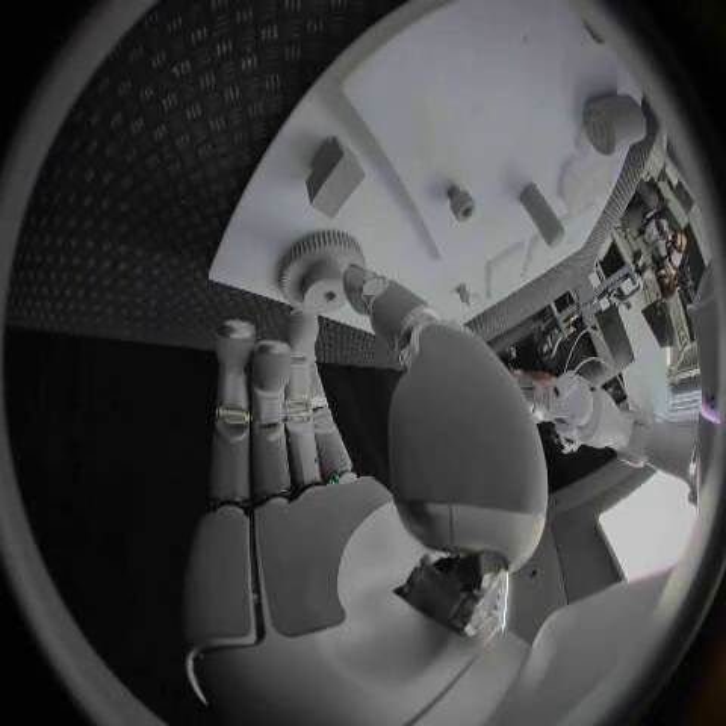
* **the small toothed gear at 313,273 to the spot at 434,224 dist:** 0.084 m.
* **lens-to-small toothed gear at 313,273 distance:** 0.126 m.
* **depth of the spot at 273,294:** 0.149 m.
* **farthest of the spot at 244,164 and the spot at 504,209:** The spot at 504,209.
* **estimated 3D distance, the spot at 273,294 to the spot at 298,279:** 0.032 m.
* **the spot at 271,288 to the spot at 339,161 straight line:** 0.102 m.
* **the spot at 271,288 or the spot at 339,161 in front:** The spot at 339,161.
